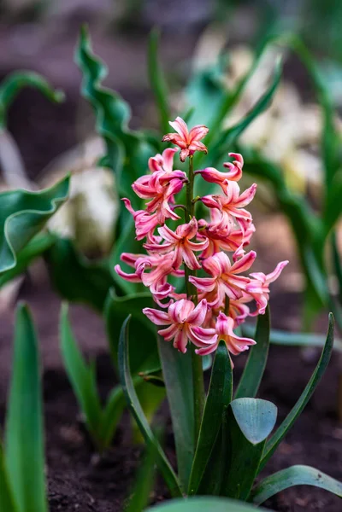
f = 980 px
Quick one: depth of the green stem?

46.7 centimetres

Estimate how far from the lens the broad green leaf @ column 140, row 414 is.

48.7 centimetres

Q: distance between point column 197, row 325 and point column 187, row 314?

0.7 centimetres

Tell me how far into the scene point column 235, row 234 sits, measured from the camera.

45.6 centimetres

